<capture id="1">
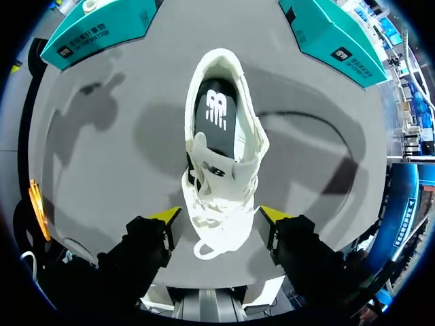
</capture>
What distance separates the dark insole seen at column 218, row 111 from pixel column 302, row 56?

30.2cm

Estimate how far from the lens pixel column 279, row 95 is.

25.7cm

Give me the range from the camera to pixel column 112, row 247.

21.8cm

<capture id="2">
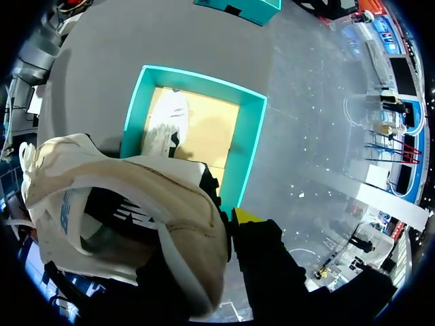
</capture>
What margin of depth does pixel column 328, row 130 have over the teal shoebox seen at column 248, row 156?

24.3cm

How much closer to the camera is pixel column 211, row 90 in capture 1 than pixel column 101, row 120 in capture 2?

14.2cm

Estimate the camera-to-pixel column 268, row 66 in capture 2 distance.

44.8cm

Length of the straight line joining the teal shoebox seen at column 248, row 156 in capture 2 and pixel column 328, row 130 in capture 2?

57.1cm

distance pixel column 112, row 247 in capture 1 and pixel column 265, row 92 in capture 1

48.7cm

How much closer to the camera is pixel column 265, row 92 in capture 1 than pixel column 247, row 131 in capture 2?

12.3cm

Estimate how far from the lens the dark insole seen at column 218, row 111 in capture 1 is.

20.1cm

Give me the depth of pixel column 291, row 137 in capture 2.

52.9cm

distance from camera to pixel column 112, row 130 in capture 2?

35.6cm

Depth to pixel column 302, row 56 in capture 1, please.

26.4cm

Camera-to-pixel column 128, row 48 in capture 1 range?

21.7cm

